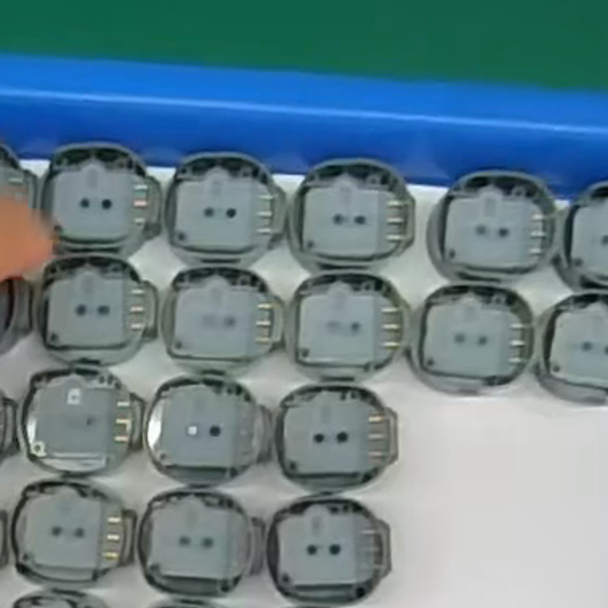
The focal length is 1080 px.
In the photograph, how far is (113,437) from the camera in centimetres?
24.6

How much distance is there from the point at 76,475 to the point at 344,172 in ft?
0.312

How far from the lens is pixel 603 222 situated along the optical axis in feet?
0.867

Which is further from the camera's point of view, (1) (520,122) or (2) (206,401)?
(1) (520,122)

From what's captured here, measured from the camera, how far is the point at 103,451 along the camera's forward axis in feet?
0.804

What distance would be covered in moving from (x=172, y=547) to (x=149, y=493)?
0.014 metres

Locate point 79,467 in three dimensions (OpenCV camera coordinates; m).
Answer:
(-0.052, 0.038, 0.244)

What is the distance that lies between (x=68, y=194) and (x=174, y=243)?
1.08 inches

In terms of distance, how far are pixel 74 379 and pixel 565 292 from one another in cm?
11.6

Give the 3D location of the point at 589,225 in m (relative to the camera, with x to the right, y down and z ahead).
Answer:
(0.066, -0.018, 0.264)

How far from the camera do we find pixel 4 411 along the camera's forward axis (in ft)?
0.802

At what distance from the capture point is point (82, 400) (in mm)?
246

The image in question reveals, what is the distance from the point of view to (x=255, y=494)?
0.246m

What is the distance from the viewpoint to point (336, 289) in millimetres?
255

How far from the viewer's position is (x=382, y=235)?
0.849 ft

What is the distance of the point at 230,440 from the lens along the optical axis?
24.8cm

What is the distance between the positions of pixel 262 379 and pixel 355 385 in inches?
0.85

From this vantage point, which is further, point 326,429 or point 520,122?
point 520,122

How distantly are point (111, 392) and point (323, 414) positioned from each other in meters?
0.049

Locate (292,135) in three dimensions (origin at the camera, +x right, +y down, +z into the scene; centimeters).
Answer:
(-0.3, -4.2, 27.5)

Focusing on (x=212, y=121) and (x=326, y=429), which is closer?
(x=326, y=429)
